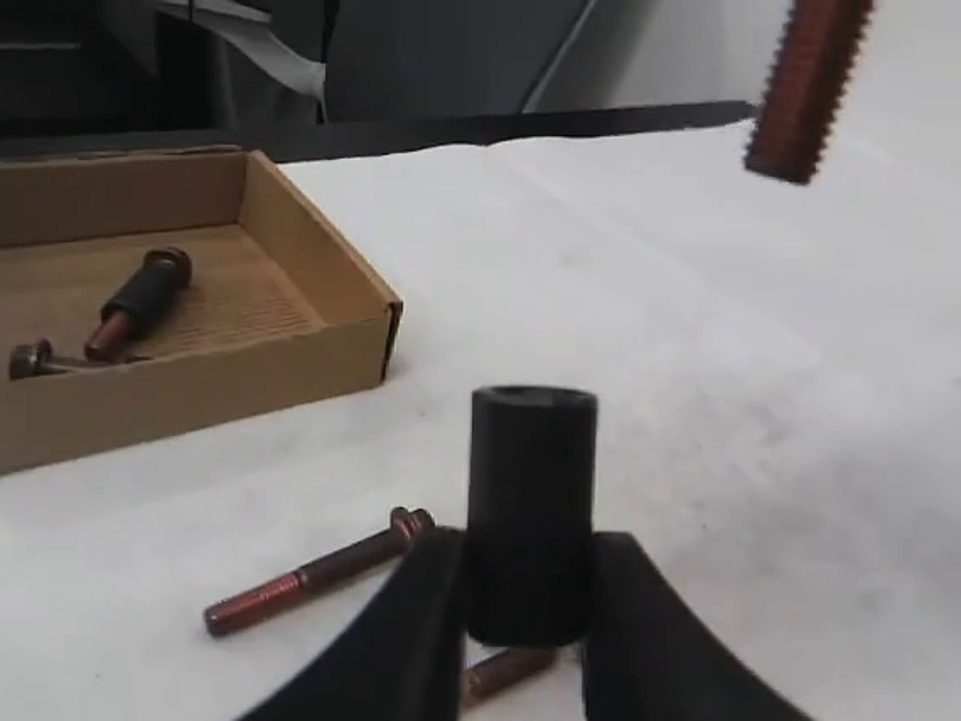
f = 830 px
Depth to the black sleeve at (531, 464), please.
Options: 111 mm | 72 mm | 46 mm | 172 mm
111 mm
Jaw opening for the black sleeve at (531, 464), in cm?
1.7 cm
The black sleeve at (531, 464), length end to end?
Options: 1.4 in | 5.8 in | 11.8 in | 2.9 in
1.4 in
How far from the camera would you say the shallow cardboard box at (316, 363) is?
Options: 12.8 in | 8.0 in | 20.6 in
12.8 in
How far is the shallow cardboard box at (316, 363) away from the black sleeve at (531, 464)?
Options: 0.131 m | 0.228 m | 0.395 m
0.228 m
